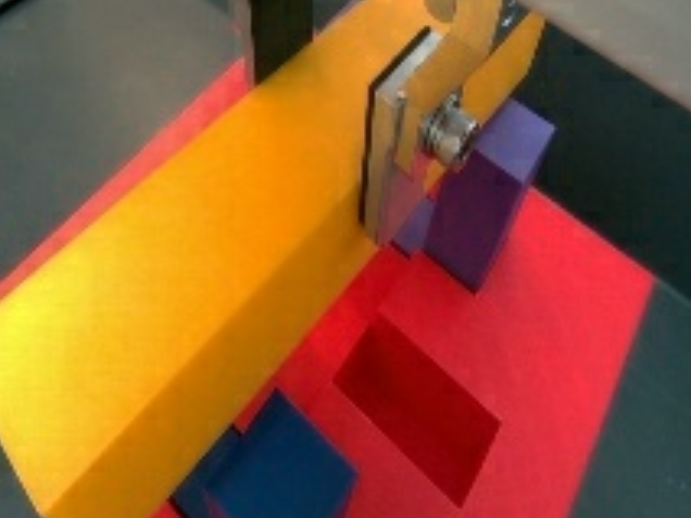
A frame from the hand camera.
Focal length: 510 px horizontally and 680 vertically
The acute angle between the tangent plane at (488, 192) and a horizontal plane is 89°.
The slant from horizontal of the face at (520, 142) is 3°.
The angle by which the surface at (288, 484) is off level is 2°.
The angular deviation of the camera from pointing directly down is 36°.
